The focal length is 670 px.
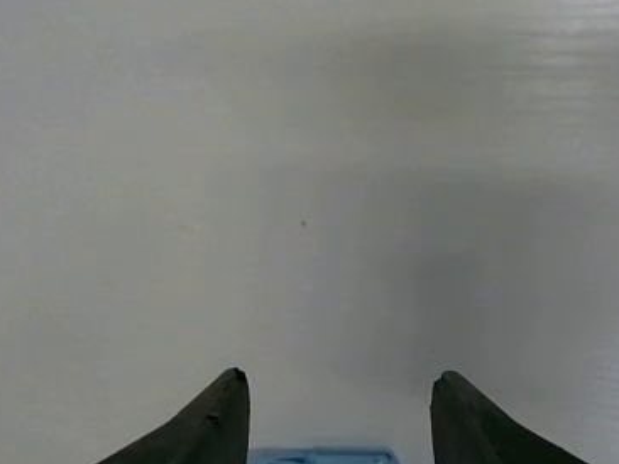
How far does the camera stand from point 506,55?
24.2 centimetres

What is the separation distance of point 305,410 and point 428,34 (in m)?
0.174

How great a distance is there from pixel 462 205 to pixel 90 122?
7.23 inches

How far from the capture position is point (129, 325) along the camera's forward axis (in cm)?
34.7

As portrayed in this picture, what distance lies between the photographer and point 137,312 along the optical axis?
1.123 ft

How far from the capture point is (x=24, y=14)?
33.4 cm

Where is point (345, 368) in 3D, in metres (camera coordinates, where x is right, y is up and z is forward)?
(0.016, -0.061, 0.297)

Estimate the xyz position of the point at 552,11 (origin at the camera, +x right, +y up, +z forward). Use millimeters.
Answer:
(85, 77, 233)

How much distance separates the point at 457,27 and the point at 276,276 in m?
0.130

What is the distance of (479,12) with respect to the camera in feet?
0.798

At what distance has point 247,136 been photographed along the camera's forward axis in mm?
295

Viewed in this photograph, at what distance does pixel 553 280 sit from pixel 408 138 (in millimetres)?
79

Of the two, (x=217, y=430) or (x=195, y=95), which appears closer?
(x=217, y=430)

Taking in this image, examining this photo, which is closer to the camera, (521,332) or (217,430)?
(217,430)

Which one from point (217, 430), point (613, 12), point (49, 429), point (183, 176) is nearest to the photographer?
point (217, 430)

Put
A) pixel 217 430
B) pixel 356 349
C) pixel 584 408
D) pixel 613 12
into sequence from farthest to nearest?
pixel 356 349 > pixel 584 408 > pixel 613 12 > pixel 217 430

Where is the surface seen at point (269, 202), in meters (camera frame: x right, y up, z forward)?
(-0.017, 0.013, 0.296)

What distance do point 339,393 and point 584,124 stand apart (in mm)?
155

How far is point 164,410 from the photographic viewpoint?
13.71 inches

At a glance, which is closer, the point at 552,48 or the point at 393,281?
the point at 552,48

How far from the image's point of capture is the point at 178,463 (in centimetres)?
9.1

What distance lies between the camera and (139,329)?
0.344 meters

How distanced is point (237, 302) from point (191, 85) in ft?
0.326
